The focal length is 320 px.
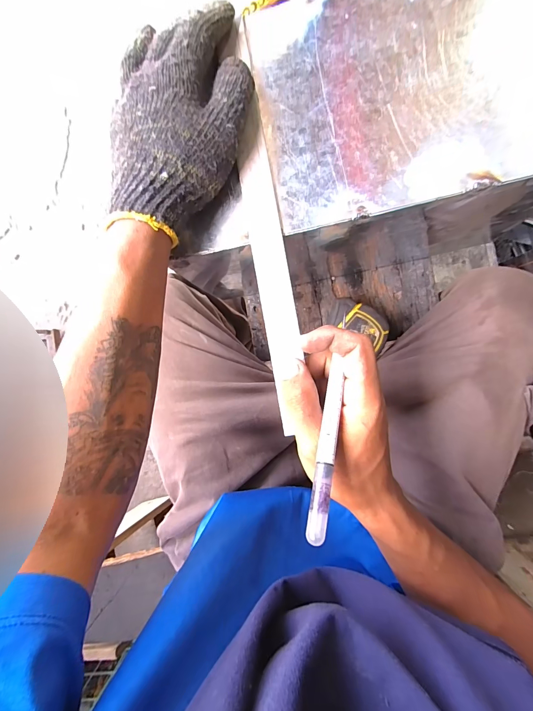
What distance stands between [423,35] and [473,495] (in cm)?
40.9

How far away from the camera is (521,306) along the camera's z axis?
12.77 inches

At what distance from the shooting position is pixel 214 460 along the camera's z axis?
1.256 feet

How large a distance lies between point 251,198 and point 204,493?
1.068ft

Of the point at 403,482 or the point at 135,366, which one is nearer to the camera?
the point at 135,366

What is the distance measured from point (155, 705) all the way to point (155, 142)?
330mm

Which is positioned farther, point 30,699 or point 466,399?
point 466,399

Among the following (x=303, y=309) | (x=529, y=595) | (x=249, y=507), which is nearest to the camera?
(x=249, y=507)

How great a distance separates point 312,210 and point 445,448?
281 mm

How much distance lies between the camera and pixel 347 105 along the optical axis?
244 millimetres

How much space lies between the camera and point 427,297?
407 millimetres

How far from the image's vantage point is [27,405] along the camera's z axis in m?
0.707

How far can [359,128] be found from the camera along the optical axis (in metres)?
0.243

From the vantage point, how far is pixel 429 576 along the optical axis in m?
0.242

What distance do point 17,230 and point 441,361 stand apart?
1.268 m

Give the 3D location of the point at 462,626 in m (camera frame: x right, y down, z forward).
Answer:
(0.131, 0.181, 0.213)

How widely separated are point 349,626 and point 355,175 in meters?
0.300

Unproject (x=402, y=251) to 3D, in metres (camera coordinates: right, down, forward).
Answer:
(0.176, -0.135, 0.413)

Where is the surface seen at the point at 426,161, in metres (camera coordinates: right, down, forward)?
(0.118, -0.144, 0.235)

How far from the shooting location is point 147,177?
0.215 metres

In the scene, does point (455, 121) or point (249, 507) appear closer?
point (455, 121)

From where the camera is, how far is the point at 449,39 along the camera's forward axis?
9.08 inches

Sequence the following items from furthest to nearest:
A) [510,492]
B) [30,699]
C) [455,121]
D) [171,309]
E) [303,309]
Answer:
1. [510,492]
2. [303,309]
3. [171,309]
4. [455,121]
5. [30,699]
